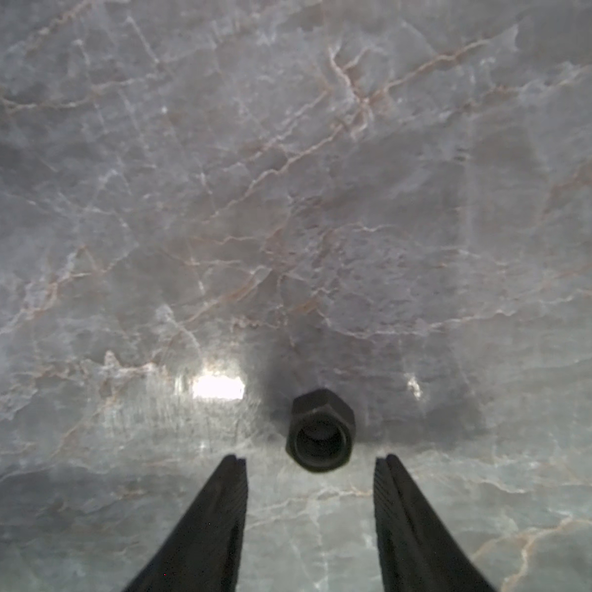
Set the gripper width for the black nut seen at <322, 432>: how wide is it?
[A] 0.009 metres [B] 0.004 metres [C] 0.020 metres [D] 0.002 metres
C
